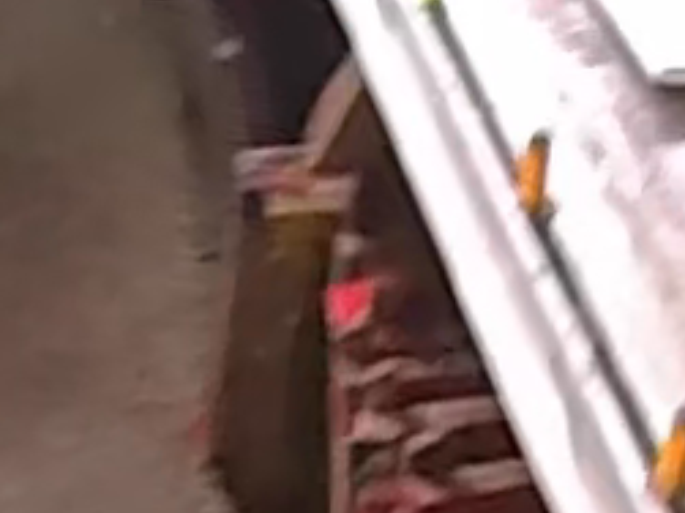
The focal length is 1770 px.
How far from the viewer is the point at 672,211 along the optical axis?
884 millimetres

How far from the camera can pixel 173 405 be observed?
1.993 m

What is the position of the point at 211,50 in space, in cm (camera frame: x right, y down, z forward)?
(-15.8, -25.2, 217.7)

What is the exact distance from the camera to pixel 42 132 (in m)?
2.458

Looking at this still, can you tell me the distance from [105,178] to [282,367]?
0.767 meters

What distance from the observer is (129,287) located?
83.53 inches

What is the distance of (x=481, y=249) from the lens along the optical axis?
840mm

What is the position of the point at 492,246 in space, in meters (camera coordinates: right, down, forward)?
(0.071, -0.005, 0.830)

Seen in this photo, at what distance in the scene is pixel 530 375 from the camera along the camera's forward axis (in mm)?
783

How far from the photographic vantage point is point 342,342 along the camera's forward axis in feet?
4.434

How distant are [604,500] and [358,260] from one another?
0.755 m

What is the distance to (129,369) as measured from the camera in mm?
2028

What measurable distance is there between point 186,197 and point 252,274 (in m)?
0.660

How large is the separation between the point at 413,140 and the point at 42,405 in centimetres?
115.5

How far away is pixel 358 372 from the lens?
1.332m

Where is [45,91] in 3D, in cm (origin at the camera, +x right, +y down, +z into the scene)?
(-42.0, -23.6, 257.6)
